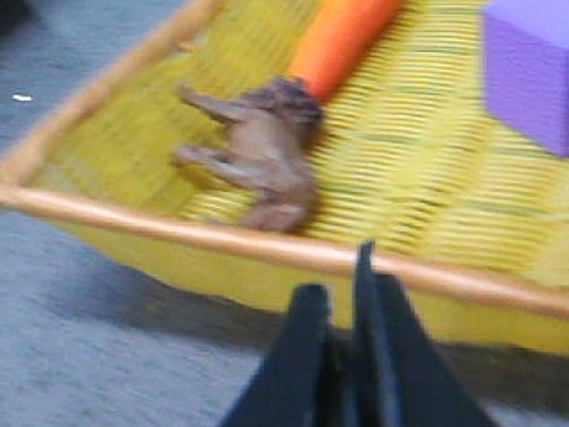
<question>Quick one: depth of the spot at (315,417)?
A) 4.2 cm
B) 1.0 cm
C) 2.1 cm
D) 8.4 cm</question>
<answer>D</answer>
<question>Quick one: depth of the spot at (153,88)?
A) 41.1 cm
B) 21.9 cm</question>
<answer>A</answer>
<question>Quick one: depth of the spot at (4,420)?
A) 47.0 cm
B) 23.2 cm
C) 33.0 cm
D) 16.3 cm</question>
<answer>C</answer>
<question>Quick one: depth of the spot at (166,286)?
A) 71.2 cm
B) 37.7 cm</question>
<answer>B</answer>
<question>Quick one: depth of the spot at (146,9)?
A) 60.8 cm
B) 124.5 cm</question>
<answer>A</answer>
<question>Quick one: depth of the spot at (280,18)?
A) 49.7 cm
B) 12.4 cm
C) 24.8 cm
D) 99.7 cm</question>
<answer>A</answer>
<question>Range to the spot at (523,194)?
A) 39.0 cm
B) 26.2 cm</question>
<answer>A</answer>
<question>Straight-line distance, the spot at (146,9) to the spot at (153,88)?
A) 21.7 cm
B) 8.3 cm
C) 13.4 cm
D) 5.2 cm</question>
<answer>A</answer>
